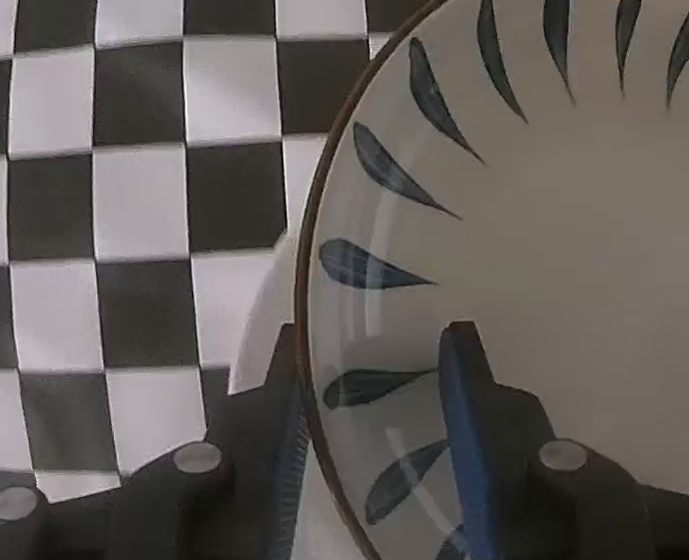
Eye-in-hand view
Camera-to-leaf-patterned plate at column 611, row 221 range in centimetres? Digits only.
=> 19.3
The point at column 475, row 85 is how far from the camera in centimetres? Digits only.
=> 16.5
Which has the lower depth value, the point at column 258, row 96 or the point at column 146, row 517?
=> point at column 146, row 517
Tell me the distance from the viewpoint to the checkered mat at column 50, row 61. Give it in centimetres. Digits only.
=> 21.2
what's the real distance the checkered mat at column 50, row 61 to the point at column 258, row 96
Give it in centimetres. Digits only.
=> 8.7
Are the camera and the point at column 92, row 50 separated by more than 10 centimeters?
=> Yes
